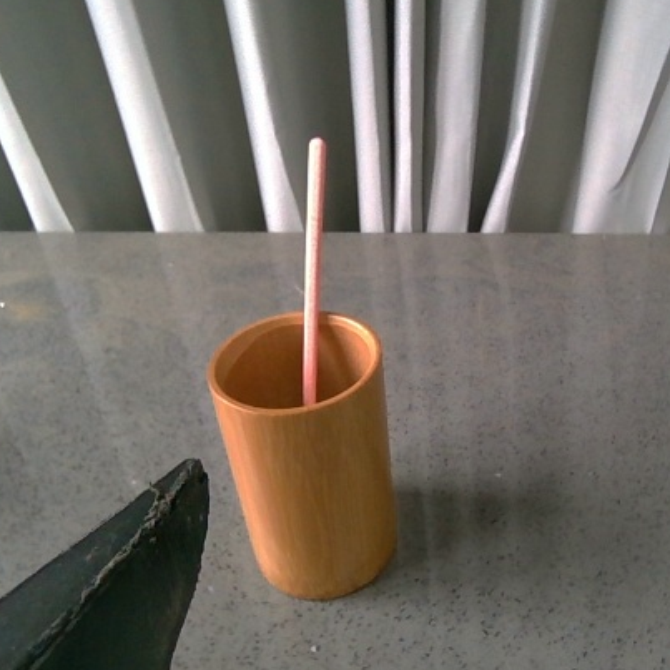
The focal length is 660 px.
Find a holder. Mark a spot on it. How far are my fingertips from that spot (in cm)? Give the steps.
Where the fingertips would meet: at (479, 479), depth ≈ 10.0 cm
Holder: at (306, 476), depth ≈ 29.5 cm
Ahead = object depth - fingertip depth = 29.5 - 10.0 = 19.5 cm
Right of the fingertips ≈ -6.2 cm
Down from the fingertips ≈ 4.2 cm
Total distance = √(ahead² + right² + down²) = √(19.5² + (-6.2)² + 4.2²) = 20.9 cm
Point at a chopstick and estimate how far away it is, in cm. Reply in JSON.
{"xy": [313, 266], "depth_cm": 33.4}
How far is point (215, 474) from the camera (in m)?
0.42
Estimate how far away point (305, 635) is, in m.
0.33
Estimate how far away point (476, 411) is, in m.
0.47
